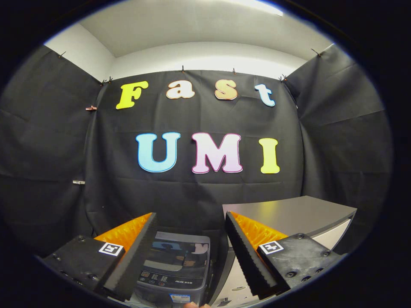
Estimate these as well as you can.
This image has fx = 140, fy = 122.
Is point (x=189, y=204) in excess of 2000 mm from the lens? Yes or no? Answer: No.
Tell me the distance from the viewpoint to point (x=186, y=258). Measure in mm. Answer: Around 385 mm.
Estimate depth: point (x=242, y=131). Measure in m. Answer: Around 1.015 m.
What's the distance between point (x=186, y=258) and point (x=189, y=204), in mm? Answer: Around 485 mm.
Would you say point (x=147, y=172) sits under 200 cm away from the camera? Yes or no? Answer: Yes.
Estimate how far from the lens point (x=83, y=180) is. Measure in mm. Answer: Around 759 mm.
